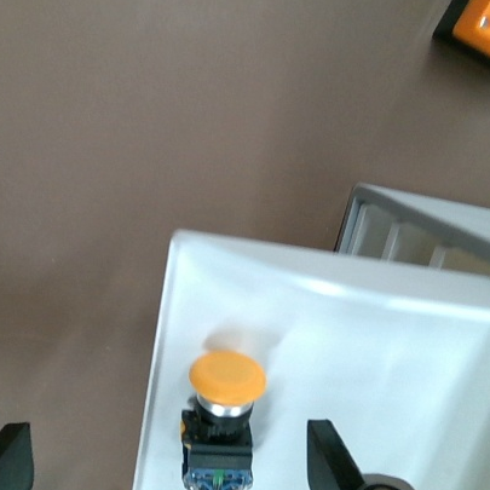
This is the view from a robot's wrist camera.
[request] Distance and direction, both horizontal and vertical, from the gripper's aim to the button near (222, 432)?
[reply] right: 0.022 m and down: 0.036 m
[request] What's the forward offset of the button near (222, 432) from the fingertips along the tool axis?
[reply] 0.067 m
